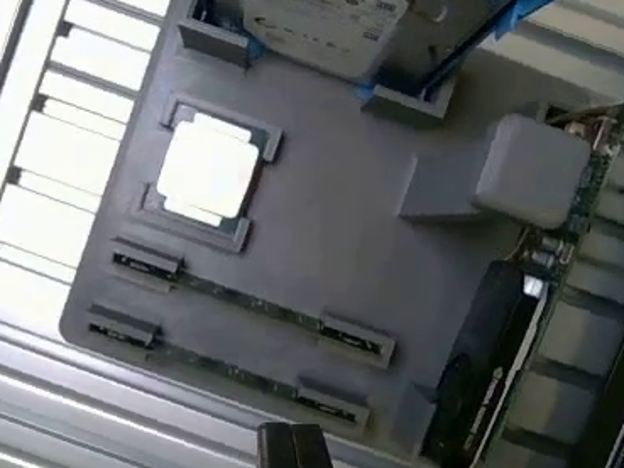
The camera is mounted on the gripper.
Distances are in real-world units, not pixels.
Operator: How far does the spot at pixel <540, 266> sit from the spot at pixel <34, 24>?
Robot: roughly 26.9 cm
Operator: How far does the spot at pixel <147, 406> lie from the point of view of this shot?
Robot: roughly 33.8 cm
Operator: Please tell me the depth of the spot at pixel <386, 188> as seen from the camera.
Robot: roughly 34.1 cm
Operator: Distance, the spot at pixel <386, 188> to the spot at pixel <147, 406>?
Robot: roughly 16.6 cm
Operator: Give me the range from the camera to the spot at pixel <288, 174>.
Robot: roughly 33.6 cm
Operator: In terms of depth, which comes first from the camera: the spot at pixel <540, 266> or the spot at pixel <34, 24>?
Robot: the spot at pixel <540, 266>
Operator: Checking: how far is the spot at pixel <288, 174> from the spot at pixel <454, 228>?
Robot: roughly 8.8 cm
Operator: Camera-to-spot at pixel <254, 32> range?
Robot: roughly 30.8 cm
